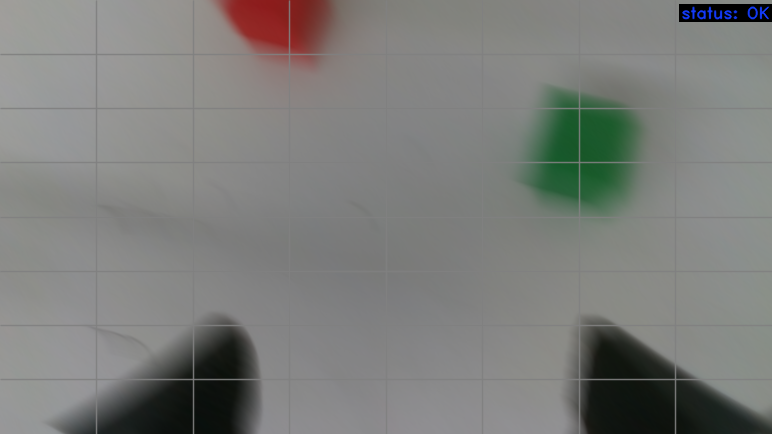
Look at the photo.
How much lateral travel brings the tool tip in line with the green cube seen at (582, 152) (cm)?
right 10.4 centimeters
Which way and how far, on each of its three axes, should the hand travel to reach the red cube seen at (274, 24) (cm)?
left 8.3 centimeters, up 6.4 centimeters and forward 28.7 centimeters
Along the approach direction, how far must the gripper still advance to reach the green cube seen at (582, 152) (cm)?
20.4 centimeters
